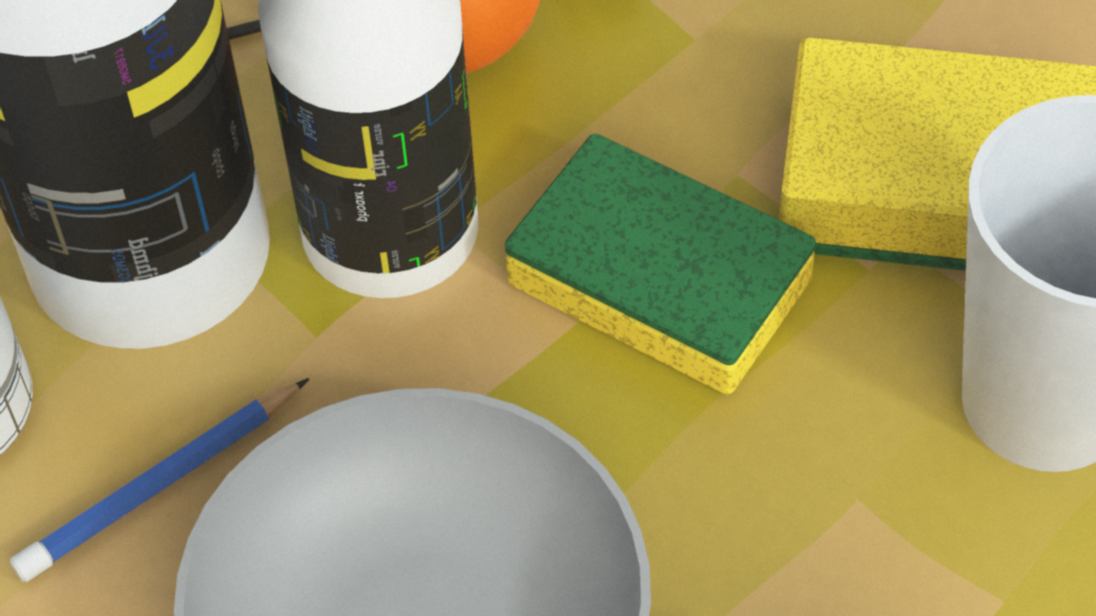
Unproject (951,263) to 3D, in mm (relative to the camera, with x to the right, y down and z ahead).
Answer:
(143, -16, 791)

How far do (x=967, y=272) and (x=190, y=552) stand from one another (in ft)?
0.846

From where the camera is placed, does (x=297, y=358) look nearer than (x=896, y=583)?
No

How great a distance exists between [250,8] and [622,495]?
11.18 inches

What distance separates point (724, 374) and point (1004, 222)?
0.350 feet

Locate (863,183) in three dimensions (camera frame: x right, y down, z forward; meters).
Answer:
(0.109, -0.043, 0.775)

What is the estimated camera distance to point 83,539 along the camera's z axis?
735mm

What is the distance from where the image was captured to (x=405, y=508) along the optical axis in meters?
0.736

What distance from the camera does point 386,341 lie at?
0.783 metres

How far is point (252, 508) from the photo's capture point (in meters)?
0.718

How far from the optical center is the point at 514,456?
0.729 metres

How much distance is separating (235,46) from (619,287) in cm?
20.0

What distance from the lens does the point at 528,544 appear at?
727 millimetres

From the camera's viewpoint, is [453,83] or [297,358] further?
[297,358]

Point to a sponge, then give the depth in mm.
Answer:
(660, 262), 770 mm

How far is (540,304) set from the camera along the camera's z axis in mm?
791

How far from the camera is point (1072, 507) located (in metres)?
0.739

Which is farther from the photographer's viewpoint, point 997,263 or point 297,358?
point 297,358
